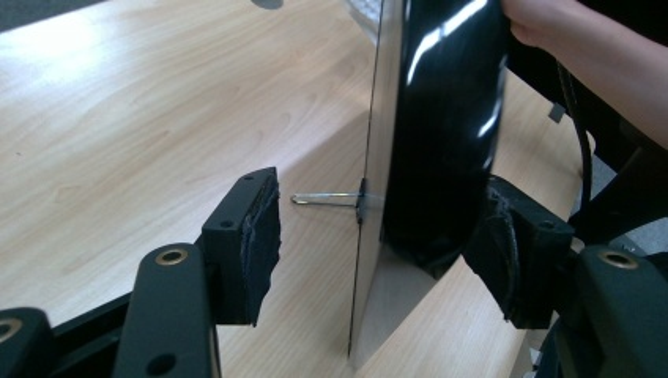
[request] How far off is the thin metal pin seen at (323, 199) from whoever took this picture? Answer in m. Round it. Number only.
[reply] 0.36
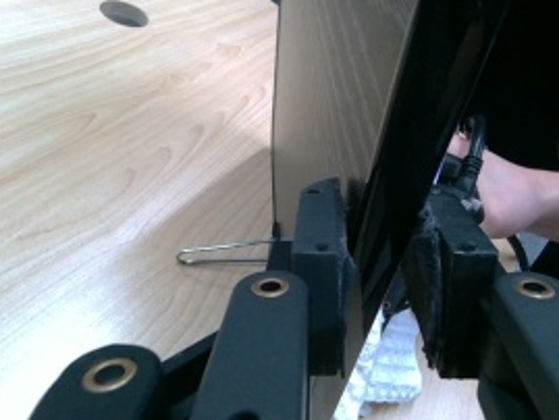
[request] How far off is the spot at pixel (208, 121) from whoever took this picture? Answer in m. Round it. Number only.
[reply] 0.44
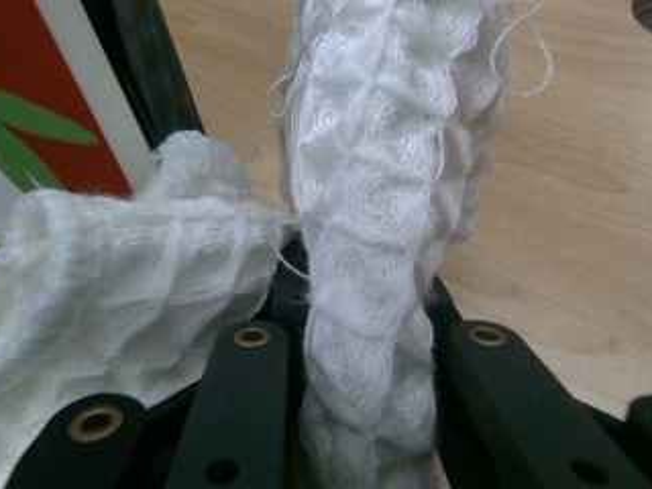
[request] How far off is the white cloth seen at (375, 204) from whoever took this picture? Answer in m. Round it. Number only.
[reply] 0.07
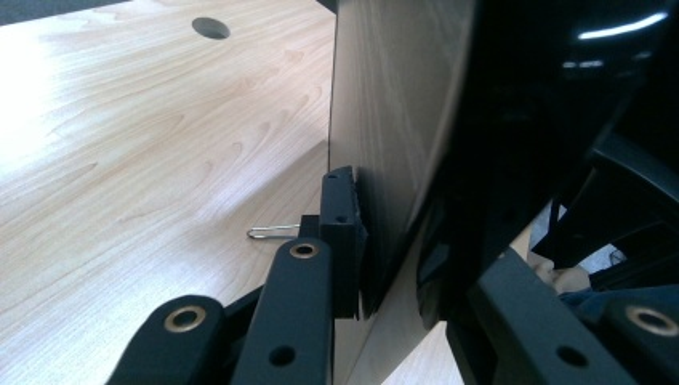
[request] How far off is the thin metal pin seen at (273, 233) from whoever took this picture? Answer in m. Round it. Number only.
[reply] 0.32
